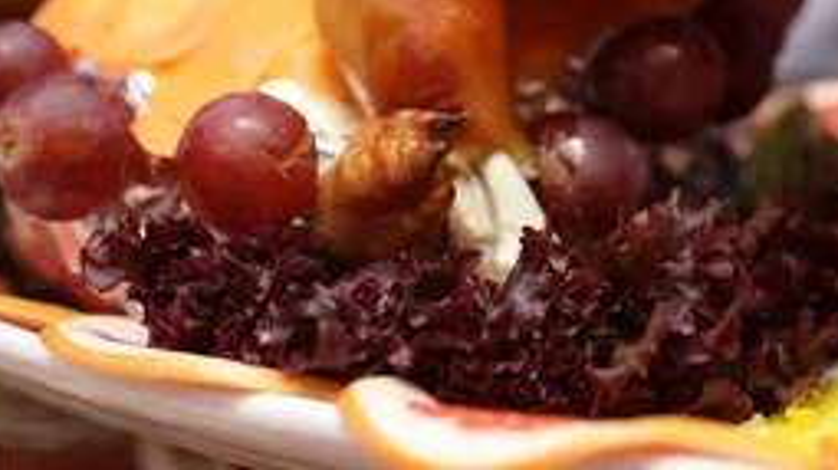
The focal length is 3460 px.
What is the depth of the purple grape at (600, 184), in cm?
73.3
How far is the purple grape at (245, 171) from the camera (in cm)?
71.0
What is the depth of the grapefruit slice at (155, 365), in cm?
69.0
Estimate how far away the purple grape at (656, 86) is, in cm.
77.1
